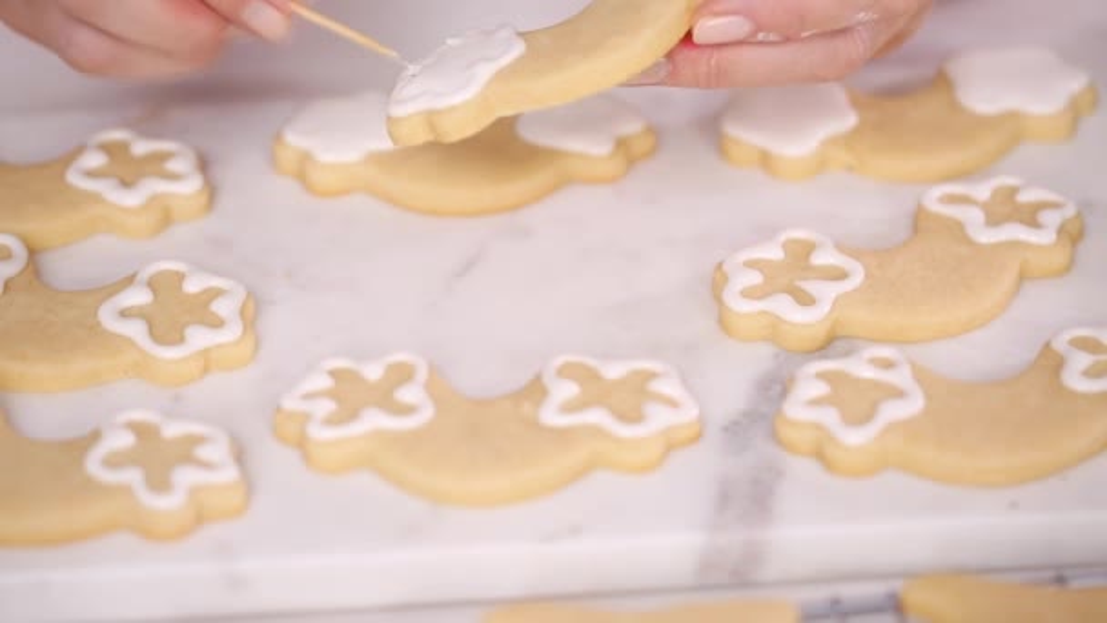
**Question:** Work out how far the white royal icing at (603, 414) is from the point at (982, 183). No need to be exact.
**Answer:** 11cm

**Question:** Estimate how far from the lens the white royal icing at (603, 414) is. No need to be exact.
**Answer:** 46cm

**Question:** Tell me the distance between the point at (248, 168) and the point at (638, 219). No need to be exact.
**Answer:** 9cm

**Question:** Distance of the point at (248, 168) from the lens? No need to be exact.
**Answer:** 55cm

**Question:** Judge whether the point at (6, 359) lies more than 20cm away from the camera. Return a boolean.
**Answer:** true

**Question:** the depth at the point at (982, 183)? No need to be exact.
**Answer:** 53cm

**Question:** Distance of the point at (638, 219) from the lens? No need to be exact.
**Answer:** 52cm

